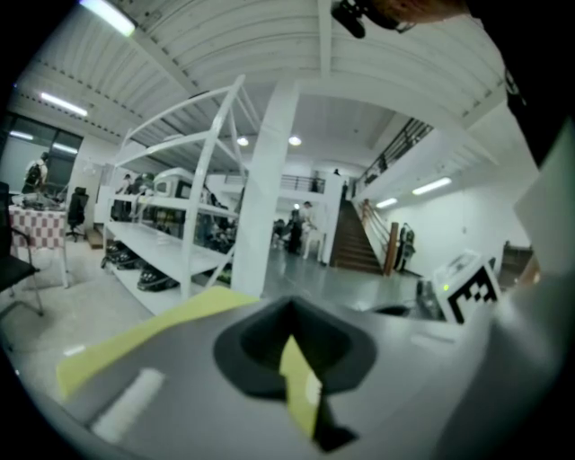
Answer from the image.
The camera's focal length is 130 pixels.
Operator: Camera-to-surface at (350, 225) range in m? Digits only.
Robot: 4.21
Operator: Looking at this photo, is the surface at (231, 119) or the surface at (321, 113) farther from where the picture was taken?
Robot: surface at (321, 113)
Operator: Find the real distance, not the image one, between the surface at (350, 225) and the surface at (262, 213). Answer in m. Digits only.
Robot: 3.88
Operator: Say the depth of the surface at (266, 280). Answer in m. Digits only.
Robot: 1.54
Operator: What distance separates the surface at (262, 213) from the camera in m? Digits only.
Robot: 1.04
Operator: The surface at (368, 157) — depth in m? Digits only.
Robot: 5.61
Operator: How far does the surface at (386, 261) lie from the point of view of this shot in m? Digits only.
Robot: 2.64
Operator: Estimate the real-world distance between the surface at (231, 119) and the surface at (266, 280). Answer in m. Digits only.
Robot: 1.57
